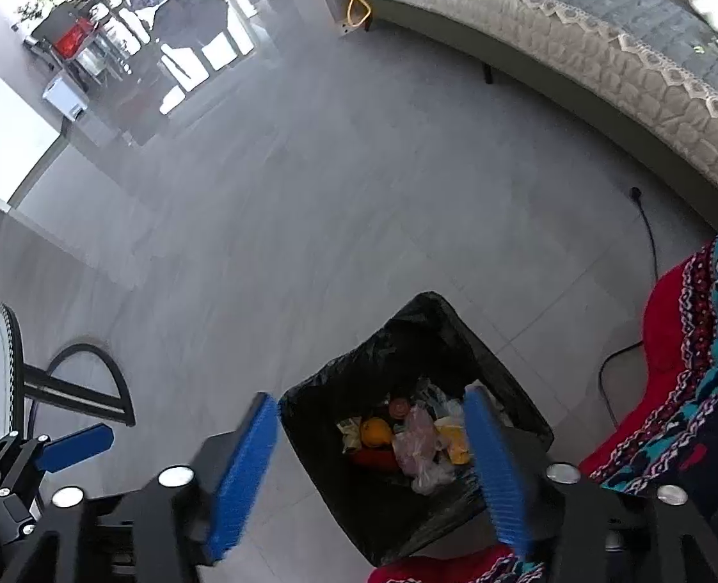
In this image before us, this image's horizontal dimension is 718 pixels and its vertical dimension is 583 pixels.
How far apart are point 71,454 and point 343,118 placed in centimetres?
123.3

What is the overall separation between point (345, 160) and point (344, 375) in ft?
2.319

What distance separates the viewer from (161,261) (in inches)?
47.36

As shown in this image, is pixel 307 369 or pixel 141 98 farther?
pixel 141 98

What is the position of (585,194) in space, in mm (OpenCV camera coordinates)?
(564, -248, 847)

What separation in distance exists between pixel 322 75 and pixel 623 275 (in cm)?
124.8

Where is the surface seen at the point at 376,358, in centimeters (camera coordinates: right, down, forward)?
(3.0, 11.2, 65.8)

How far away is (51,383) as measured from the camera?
0.743 metres

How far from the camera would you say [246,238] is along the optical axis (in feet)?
3.653

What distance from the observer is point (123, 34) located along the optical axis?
2.631 meters

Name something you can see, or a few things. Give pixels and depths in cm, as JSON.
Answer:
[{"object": "bin", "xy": [372, 528], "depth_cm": 56.6}, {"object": "bag", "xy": [416, 448], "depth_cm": 67.2}, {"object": "grey sofa", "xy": [594, 41], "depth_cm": 53.7}]

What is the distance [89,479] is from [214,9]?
3.120 metres

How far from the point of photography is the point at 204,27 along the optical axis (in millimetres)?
2185

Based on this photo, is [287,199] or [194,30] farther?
[194,30]

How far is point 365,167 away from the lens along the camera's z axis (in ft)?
3.547

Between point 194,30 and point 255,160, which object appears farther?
point 194,30

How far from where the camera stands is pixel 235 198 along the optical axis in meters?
1.203

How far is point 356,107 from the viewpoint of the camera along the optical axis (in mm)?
1206
